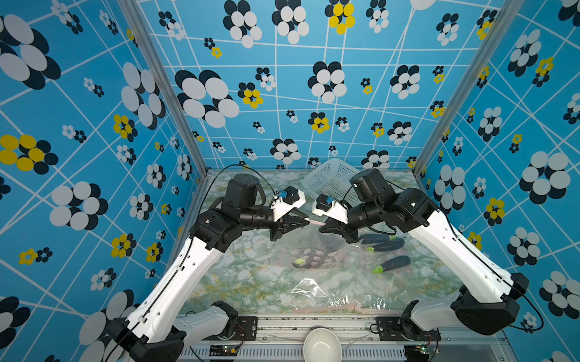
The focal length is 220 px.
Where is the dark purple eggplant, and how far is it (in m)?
(391, 246), 0.914 m
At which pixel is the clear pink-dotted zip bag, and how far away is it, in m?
(400, 278), 0.861 m
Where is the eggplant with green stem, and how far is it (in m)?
(401, 261), 0.889 m
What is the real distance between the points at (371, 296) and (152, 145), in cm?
99.8
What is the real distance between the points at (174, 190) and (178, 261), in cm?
67.7
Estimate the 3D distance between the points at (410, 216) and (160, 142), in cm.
92.6
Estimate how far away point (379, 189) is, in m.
0.483
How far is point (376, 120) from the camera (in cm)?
103.8
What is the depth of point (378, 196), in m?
0.477
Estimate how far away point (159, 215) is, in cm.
88.6
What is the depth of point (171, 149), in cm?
97.6
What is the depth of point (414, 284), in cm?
84.8
